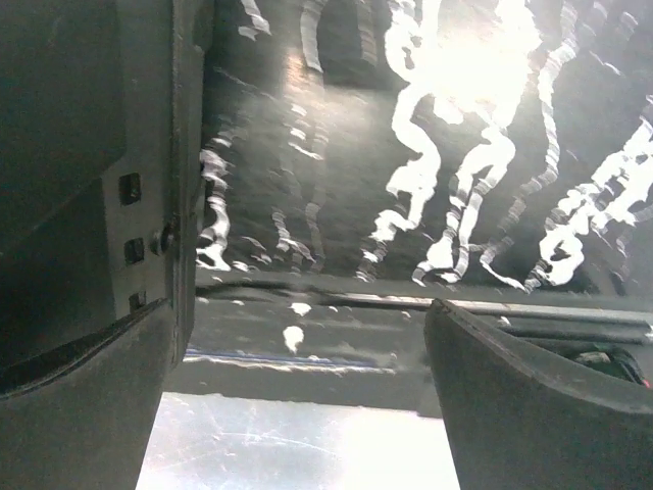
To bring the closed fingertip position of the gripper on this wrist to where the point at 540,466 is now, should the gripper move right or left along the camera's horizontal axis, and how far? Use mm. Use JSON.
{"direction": "right", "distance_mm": 47}

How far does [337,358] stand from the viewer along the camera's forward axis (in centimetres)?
36.3

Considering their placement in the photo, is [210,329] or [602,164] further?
[210,329]

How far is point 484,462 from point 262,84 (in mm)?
201

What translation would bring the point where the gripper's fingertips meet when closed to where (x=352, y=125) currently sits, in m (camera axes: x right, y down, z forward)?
(0.024, -0.087, 0.097)

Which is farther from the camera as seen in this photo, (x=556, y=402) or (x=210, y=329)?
(x=210, y=329)

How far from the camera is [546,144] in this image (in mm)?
249

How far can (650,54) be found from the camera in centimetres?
22.0

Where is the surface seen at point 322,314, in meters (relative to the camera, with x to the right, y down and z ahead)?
(-0.003, 0.053, 0.337)

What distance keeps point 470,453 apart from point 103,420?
0.088 metres

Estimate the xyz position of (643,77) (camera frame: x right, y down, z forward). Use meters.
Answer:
(0.157, -0.083, 0.226)

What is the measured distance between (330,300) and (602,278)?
18.5cm

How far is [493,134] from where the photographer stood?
24.6cm

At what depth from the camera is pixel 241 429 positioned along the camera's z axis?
0.430 meters

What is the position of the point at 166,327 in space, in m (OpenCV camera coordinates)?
(-0.051, 0.026, 0.138)

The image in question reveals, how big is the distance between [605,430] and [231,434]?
0.430m

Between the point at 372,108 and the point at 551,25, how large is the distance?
0.091m

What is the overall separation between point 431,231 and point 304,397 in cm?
20.0

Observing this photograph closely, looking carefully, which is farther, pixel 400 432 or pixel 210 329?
pixel 400 432

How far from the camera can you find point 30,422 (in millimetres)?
68

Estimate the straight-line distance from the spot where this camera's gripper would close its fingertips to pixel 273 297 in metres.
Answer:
0.184

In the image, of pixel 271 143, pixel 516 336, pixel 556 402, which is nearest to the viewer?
pixel 556 402

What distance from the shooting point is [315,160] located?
259 mm

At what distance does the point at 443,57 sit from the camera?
224 millimetres

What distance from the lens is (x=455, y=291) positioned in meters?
0.315

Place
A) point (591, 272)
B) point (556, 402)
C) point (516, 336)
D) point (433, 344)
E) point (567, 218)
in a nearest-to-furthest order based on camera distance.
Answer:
point (556, 402) < point (433, 344) < point (567, 218) < point (591, 272) < point (516, 336)

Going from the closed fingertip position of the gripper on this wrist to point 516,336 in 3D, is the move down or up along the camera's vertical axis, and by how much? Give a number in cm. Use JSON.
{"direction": "down", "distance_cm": 4.7}
